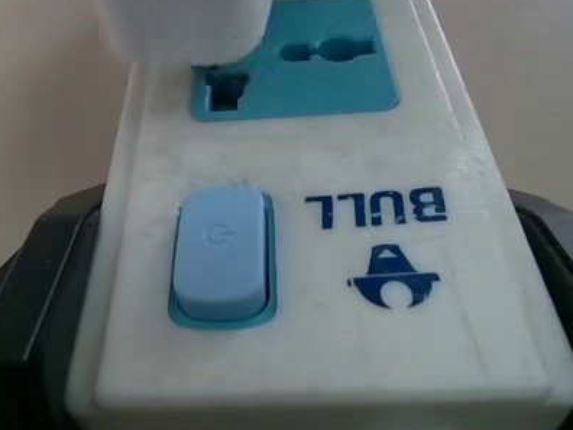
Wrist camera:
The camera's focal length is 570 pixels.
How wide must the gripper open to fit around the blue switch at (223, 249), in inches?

0.4in

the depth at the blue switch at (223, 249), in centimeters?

6.8cm

